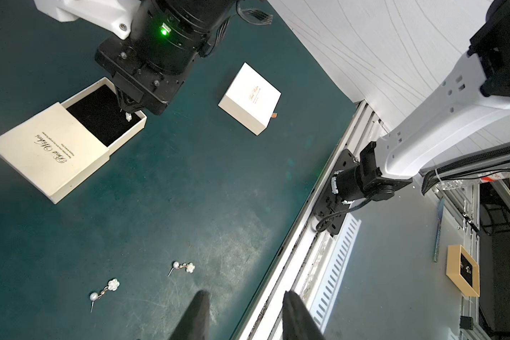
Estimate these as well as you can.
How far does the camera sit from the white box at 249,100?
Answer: 43.1 cm
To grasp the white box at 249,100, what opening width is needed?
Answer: 8.9 cm
